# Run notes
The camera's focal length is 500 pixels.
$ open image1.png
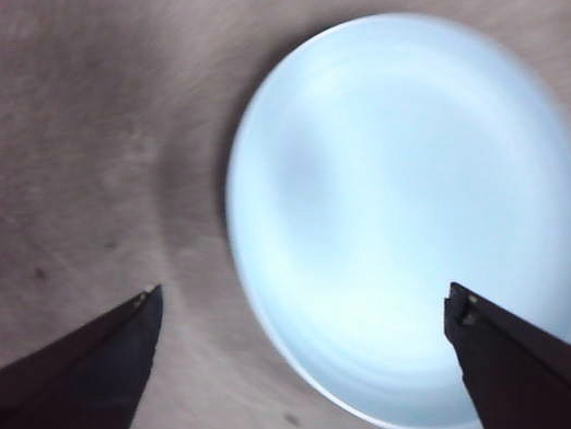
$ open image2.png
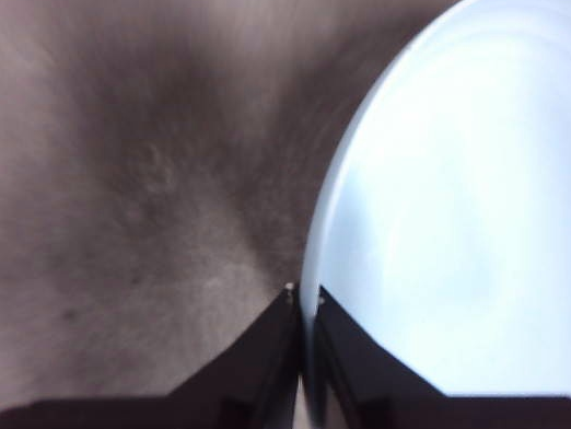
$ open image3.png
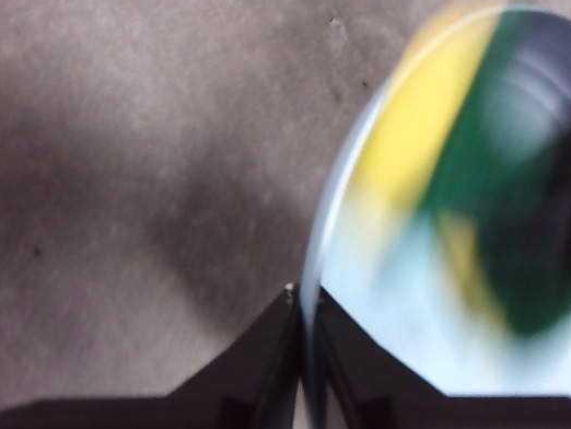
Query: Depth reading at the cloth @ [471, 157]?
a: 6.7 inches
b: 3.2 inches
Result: a
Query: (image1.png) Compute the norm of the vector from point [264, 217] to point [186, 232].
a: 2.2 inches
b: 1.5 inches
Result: b
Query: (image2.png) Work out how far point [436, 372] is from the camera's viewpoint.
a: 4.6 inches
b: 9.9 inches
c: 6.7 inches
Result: c
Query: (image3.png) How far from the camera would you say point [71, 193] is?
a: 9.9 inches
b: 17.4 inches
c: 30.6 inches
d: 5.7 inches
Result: a
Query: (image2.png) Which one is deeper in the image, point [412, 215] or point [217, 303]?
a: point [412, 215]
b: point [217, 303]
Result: b
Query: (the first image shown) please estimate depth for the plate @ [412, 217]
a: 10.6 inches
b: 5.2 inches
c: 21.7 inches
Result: a
